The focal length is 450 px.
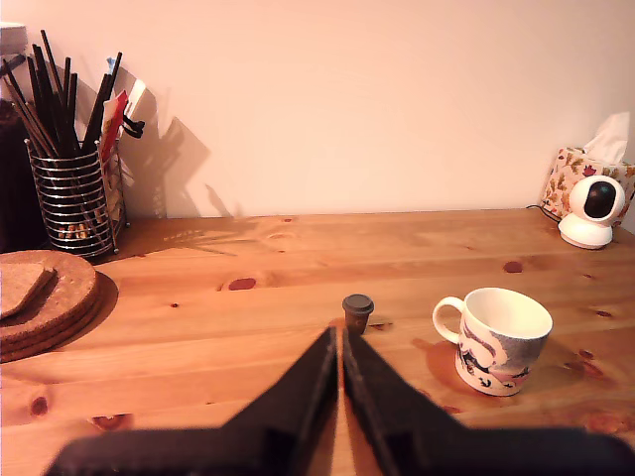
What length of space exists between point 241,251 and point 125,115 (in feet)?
0.811

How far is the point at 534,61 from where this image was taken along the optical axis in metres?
0.751

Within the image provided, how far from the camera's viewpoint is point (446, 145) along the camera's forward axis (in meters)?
0.799

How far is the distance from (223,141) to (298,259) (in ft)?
0.744

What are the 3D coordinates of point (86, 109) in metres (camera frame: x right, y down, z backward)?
(-0.335, -0.190, -0.646)

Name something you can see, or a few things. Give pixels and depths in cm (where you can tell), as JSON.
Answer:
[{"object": "wire utensil holder", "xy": [74, 198]}, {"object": "pine table", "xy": [219, 328], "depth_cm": 51.8}, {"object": "coffee cup", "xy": [493, 340], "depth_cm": 42.3}]

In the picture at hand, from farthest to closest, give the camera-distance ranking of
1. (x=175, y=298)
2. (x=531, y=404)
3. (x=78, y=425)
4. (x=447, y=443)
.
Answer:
(x=175, y=298) > (x=531, y=404) > (x=78, y=425) > (x=447, y=443)

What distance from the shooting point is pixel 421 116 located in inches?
29.93

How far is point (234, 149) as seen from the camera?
72.4cm

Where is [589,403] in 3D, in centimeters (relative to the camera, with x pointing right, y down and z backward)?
(27.1, 16.3, -45.3)

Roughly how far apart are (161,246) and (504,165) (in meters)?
0.627

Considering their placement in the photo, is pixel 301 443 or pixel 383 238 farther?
pixel 383 238

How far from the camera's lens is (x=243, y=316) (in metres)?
0.541

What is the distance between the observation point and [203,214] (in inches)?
30.38

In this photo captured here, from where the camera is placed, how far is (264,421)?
79 millimetres

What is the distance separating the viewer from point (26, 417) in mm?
396

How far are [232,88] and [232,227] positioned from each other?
0.219 meters

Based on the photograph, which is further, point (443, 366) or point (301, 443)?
point (443, 366)
